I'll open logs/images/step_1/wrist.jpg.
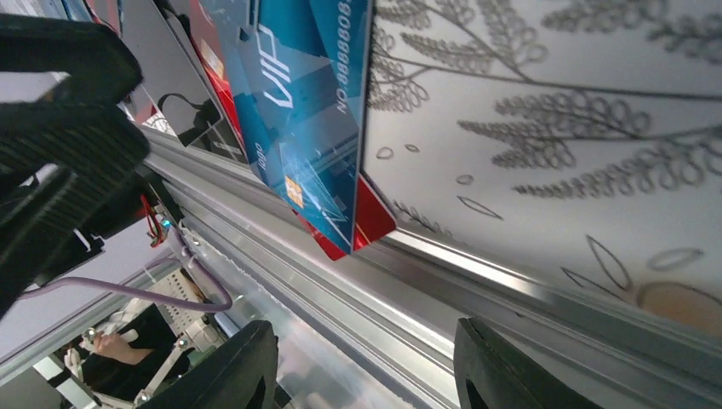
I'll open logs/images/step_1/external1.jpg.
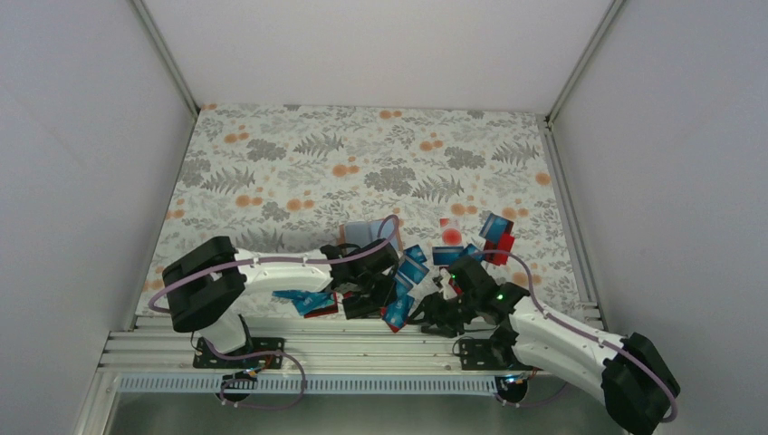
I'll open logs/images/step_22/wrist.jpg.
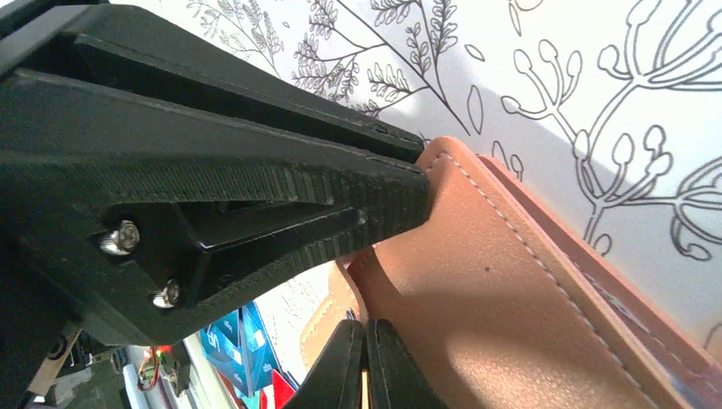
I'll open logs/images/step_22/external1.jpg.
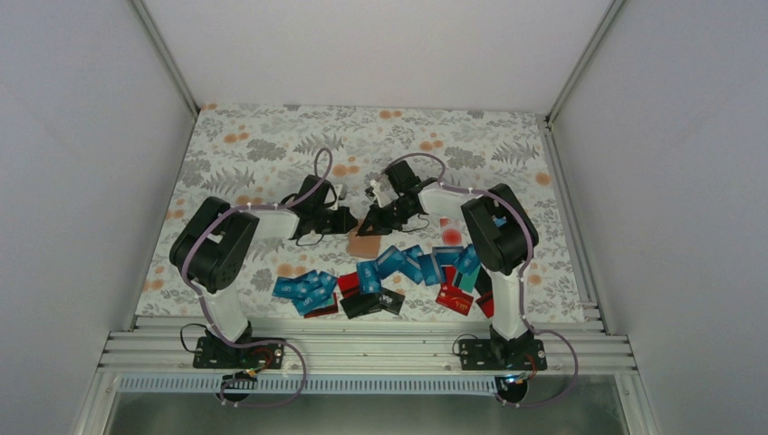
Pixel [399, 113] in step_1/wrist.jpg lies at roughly 7 centimeters from the camera.
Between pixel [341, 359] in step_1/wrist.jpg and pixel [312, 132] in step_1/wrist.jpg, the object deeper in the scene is pixel [341, 359] in step_1/wrist.jpg.
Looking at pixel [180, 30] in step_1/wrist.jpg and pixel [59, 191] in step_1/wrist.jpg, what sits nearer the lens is pixel [59, 191] in step_1/wrist.jpg.
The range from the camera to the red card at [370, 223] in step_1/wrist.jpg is 10 centimeters.
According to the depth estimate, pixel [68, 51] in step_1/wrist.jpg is 8 centimeters from the camera.
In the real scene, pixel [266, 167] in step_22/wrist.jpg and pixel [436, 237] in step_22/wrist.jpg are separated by 4 centimeters, point to point.
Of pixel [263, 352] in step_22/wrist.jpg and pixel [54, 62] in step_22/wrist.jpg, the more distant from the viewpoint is pixel [263, 352] in step_22/wrist.jpg.
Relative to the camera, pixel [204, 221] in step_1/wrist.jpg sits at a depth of 28 centimeters.
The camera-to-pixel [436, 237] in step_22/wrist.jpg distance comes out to 8 centimeters.
